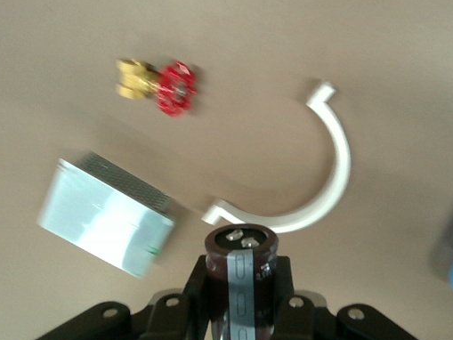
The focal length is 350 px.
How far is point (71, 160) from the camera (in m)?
0.40
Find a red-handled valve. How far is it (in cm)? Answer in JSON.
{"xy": [175, 90], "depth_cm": 31.8}
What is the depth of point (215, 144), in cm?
37.5
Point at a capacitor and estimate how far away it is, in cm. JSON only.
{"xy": [240, 250], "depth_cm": 13.3}
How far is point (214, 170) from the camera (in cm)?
38.6
